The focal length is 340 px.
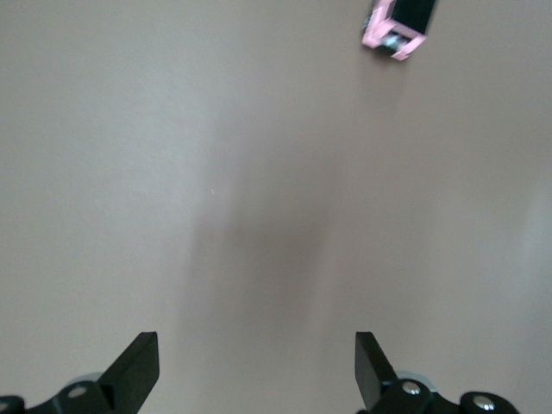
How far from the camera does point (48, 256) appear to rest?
0.31 meters

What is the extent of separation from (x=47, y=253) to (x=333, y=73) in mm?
330

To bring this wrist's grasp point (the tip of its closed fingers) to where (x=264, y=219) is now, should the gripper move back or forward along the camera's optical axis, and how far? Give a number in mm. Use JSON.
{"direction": "forward", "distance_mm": 182}

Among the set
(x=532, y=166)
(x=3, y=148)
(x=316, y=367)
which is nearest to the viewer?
(x=3, y=148)

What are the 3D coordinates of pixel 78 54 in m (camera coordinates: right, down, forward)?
(-0.182, -0.142, 0.301)

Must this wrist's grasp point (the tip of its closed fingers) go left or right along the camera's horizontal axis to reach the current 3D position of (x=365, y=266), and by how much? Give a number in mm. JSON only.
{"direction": "right", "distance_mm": 107}

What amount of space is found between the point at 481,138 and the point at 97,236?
0.43m

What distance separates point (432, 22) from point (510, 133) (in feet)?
0.52

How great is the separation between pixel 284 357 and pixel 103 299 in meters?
0.20

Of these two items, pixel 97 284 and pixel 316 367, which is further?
pixel 316 367

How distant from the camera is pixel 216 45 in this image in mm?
323

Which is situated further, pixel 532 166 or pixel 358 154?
pixel 532 166

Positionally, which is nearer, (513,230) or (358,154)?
(358,154)

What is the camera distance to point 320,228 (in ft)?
1.18

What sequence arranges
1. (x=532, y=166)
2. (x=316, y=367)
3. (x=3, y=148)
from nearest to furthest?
(x=3, y=148) → (x=316, y=367) → (x=532, y=166)

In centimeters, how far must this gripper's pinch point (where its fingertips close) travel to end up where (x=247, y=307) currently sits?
19.2

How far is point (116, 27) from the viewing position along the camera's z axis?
0.30m

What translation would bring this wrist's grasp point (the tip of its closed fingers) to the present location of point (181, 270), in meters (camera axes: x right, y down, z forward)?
(-0.087, -0.002, 0.171)

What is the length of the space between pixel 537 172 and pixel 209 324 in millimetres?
425

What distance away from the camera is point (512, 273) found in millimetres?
409

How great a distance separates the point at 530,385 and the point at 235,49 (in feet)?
1.77

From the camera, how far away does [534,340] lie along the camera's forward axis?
1.391 ft

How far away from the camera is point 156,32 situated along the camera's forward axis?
31.2 cm

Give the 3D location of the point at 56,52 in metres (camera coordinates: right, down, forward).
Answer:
(-0.200, -0.143, 0.298)

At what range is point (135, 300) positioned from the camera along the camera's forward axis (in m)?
0.33

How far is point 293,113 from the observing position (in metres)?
0.34

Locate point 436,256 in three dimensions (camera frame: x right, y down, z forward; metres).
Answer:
(0.184, 0.053, 0.387)
